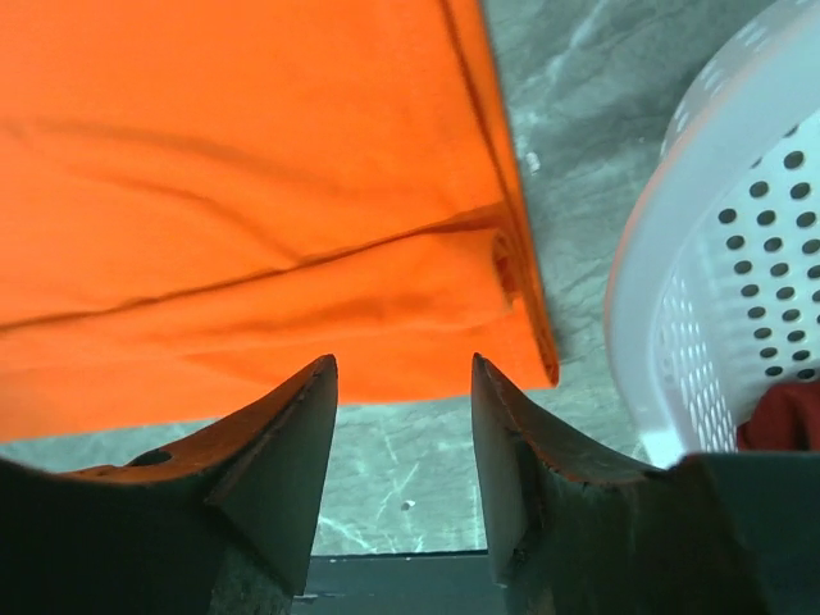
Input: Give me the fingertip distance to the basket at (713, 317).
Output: 13.5 cm
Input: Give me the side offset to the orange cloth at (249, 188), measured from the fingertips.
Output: 6.6 cm to the left
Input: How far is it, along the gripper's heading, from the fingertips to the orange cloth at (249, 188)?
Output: 8.7 cm
